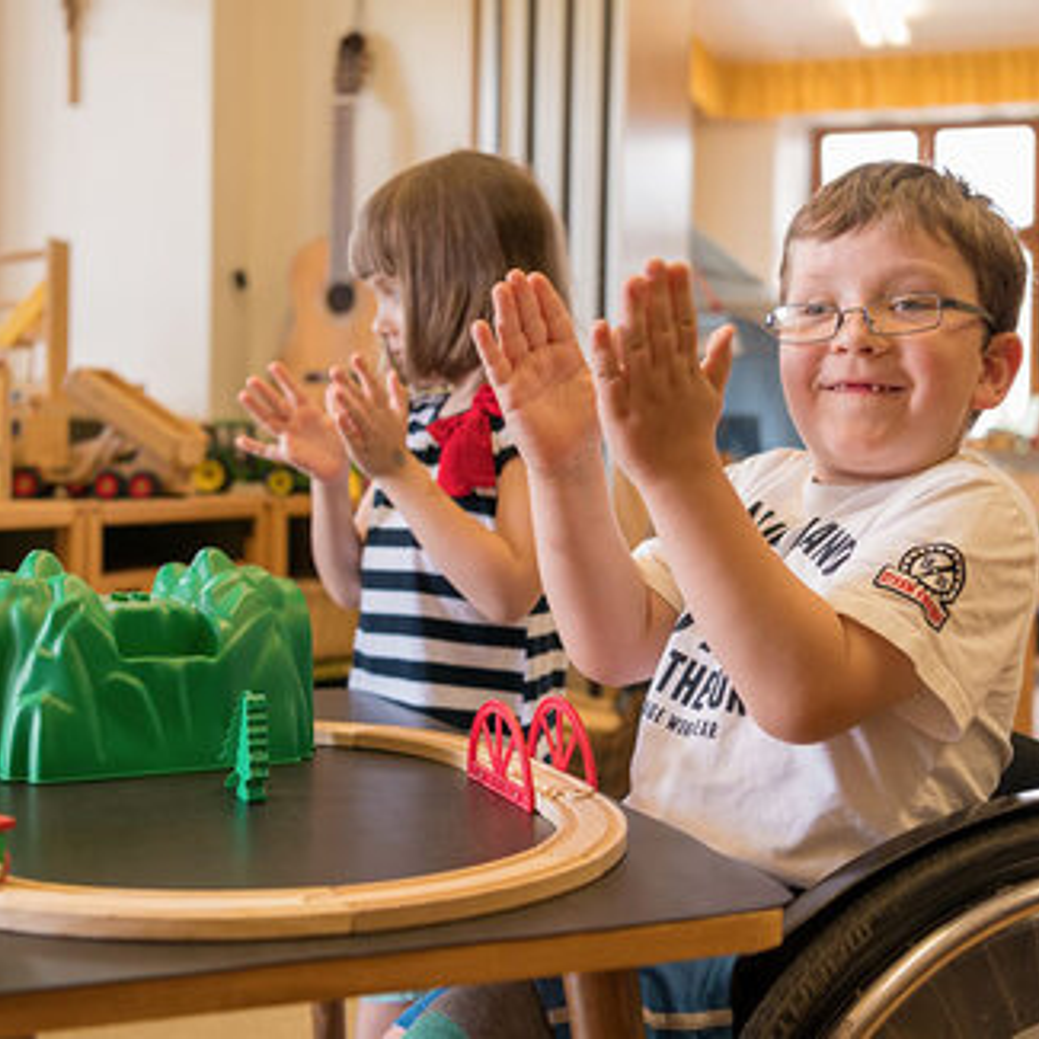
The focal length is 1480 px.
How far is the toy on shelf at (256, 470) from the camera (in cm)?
283.9
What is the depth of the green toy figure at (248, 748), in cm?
83.9
